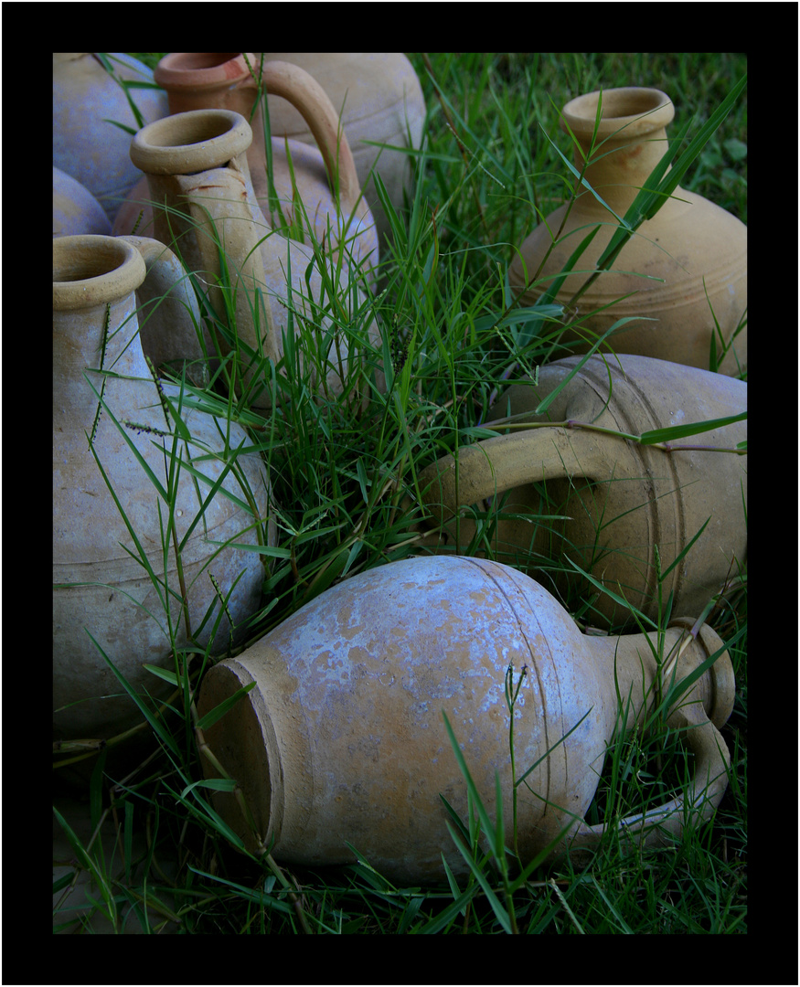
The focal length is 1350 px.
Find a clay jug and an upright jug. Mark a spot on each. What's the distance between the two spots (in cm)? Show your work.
Clay jug: at (391, 730), depth ≈ 84.1 cm
Upright jug: at (139, 500), depth ≈ 91.2 cm
Gap across the image ≈ 22.3 cm
Depth gap = 91.2 - 84.1 = 7.1 cm
Total distance = √(gap across the image² + depth gap²) = √(22.3² + 7.1²) = 23.4 cm
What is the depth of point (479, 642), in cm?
85.0
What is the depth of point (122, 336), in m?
0.908
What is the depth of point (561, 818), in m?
0.868
